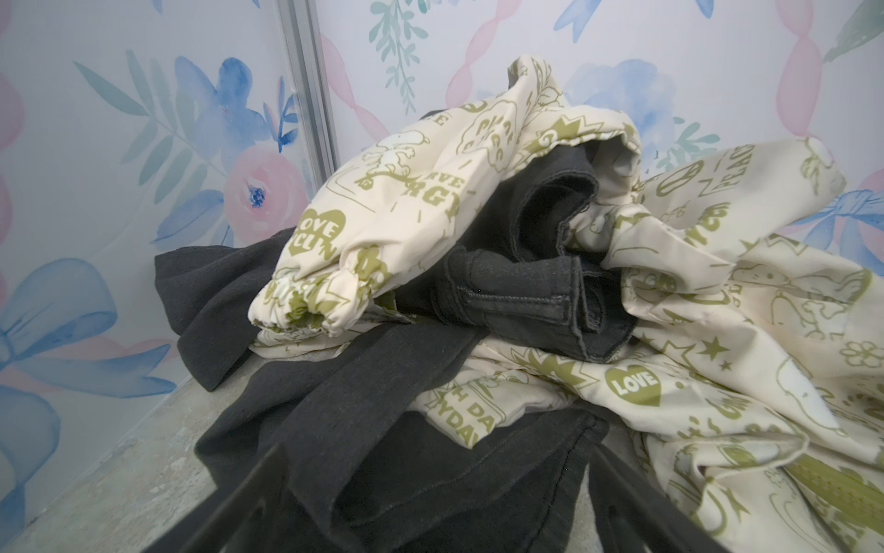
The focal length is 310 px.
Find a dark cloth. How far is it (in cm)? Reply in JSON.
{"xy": [210, 279], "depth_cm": 22.7}
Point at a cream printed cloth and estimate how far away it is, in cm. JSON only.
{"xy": [744, 383], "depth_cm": 16.5}
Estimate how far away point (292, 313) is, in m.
0.14
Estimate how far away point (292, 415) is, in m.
0.13
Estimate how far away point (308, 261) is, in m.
0.15
